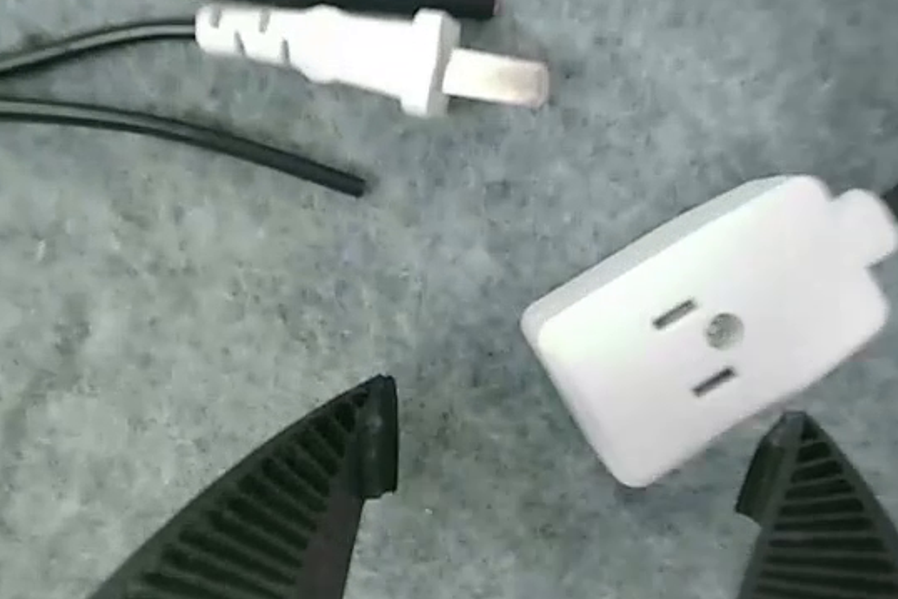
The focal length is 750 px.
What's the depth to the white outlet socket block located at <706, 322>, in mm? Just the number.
110
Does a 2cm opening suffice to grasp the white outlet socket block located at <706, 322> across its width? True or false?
false
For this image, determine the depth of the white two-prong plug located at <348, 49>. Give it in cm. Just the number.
10.6
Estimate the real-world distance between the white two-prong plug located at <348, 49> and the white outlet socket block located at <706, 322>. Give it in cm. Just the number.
6.5
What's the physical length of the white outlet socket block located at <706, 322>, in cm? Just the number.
5.7
